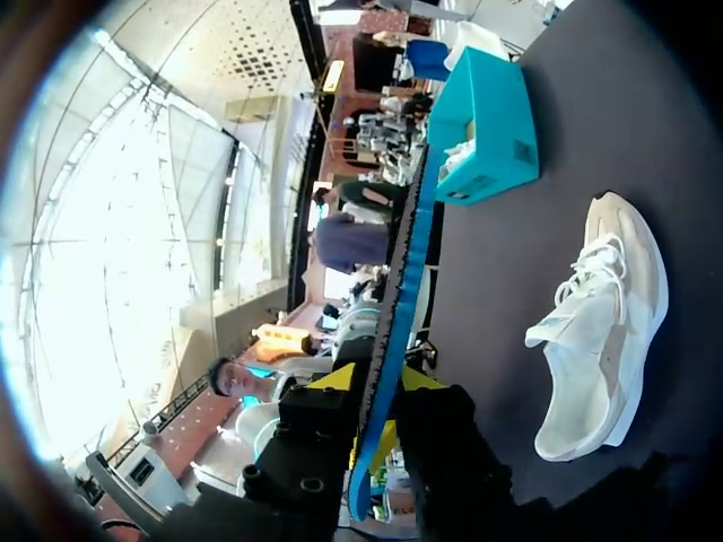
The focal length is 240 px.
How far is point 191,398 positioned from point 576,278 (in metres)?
5.96

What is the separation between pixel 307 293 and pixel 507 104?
23.822 ft

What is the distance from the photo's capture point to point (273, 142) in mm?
5300

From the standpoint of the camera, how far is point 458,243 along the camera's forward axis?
747 millimetres

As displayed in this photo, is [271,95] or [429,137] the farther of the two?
[271,95]

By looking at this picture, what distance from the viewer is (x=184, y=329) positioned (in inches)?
153.18

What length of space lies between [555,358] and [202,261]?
6.33m

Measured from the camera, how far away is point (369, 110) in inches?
211.69

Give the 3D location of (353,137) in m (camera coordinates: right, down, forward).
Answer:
(-0.709, -4.170, 6.147)

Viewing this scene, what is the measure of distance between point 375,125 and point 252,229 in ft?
14.18

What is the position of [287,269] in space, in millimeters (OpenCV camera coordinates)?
(-2784, -270, 7048)

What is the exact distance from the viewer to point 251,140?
507.7 cm

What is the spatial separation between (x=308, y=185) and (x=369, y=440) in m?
7.68

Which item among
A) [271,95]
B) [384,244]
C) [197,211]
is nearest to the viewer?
[384,244]

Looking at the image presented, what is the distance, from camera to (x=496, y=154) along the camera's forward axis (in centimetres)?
32.4

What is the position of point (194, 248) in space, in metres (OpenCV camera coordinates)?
(-4.282, -0.682, 4.373)

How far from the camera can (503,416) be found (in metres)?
0.36

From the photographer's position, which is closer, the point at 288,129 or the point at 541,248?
the point at 541,248

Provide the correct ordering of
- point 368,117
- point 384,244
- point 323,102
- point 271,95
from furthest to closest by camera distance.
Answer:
point 323,102 > point 271,95 > point 368,117 > point 384,244

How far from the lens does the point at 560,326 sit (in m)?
0.13

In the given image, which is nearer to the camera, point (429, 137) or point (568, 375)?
point (568, 375)

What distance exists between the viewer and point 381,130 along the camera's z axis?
4.13 metres

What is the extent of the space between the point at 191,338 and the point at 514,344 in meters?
5.86
